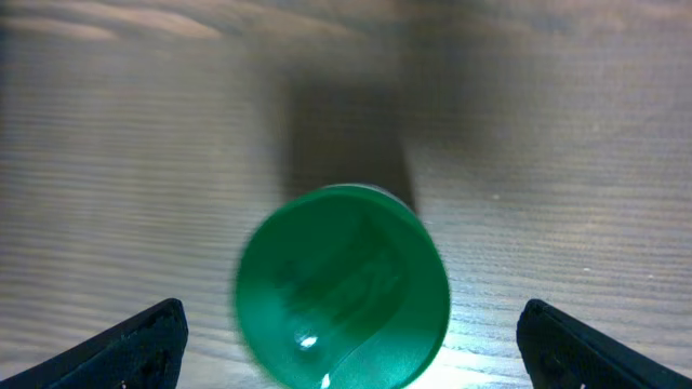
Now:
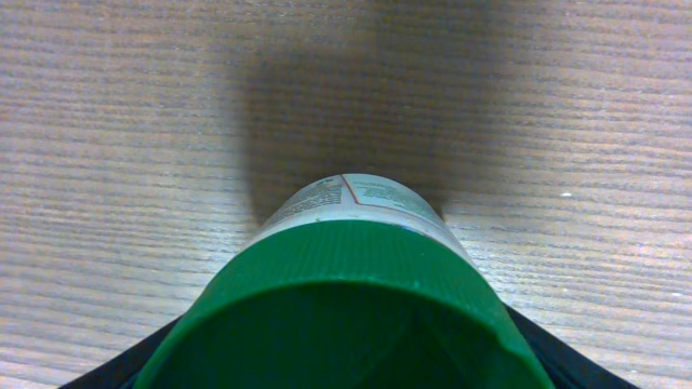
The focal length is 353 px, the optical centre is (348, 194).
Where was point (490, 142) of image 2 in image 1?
[441, 164]
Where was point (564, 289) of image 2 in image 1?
[506, 268]
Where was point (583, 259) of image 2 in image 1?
[516, 246]
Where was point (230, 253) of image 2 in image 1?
hidden
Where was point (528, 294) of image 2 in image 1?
[479, 273]
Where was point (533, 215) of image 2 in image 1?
[476, 214]
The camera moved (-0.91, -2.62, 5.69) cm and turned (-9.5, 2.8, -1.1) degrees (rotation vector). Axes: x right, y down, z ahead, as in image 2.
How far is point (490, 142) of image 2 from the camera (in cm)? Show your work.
In image 1: (441, 164)
Lens distortion: small
Corrected for the turn = (441, 164) rotated by (9.5, -2.8, 1.1) degrees = (426, 106)
Disparity in x = 426 − 490 = -64 px
Pixels from centre = 426 − 348 = 78 px
Depth = (focal length × move right − pixels from centre × move ahead) ÷ disparity = (353 × (-0.91) − 78 × 5.69) ÷ (-64) = (-321.23 − 443.82) ÷ (-64) = -765.05 ÷ (-64) = 12.0 cm
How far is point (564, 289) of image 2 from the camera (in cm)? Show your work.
In image 1: (506, 268)
Lens distortion: small
Corrected for the turn = (506, 268) rotated by (9.5, -2.8, 1.1) degrees = (482, 210)
Disparity in x = 482 − 564 = -82 px
Pixels from centre = 482 − 348 = 134 px
Depth = (focal length × move right − pixels from centre × move ahead) ÷ disparity = (353 × (-0.91) − 134 × 5.69) ÷ (-82) = (-321.23 − 762.46) ÷ (-82) = -1083.69 ÷ (-82) = 13.2 cm
